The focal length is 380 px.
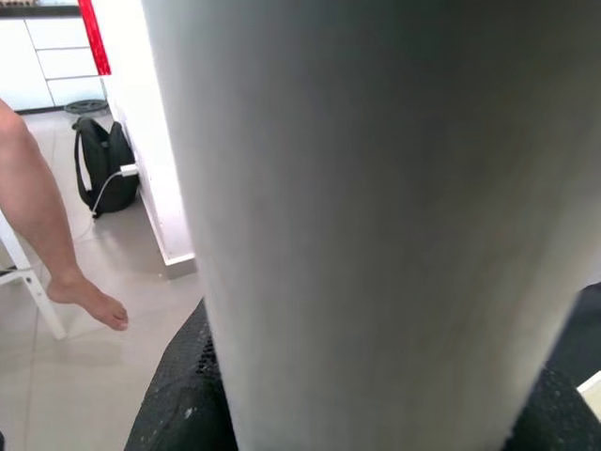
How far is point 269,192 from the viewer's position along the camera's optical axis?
0.144ft

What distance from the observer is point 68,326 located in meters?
1.109

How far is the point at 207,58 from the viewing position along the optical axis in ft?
0.134

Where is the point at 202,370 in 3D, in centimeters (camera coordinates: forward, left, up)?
(6.5, 1.7, -2.5)

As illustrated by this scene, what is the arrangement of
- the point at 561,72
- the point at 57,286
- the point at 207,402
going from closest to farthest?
1. the point at 561,72
2. the point at 207,402
3. the point at 57,286

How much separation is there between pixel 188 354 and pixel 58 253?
0.944 m

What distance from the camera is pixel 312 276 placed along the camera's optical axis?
0.046 metres

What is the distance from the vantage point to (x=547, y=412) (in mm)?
62

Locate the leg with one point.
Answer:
(36, 193)

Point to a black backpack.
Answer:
[104,164]

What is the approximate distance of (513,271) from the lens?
0.045 m

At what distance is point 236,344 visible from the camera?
5.8cm

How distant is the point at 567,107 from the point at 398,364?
0.117ft

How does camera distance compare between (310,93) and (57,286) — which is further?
(57,286)

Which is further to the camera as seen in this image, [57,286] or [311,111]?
[57,286]

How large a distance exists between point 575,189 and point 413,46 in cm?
2.4

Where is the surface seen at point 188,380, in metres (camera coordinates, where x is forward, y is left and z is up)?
(0.063, 0.019, -0.026)

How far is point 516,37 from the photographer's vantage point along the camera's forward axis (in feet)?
0.116
